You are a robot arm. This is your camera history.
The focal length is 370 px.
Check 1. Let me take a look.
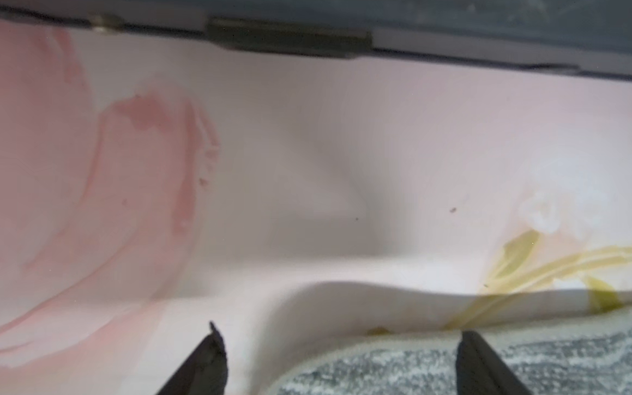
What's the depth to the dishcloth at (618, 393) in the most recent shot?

0.145 m

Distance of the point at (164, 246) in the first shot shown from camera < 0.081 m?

nope

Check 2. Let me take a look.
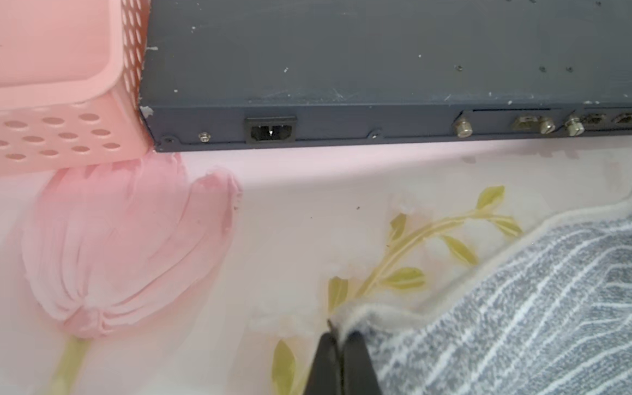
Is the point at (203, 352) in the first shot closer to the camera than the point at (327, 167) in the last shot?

yep

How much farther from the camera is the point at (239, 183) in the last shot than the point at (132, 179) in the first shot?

0.133 m

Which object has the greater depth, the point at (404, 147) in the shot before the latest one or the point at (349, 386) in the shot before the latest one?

the point at (349, 386) in the shot before the latest one

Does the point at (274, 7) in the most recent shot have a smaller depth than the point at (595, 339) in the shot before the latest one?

nope

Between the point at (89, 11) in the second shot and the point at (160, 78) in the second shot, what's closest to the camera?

the point at (160, 78) in the second shot

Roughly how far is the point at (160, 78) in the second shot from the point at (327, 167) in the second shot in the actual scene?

0.113 m

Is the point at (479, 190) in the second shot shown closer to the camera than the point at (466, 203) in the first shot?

nope

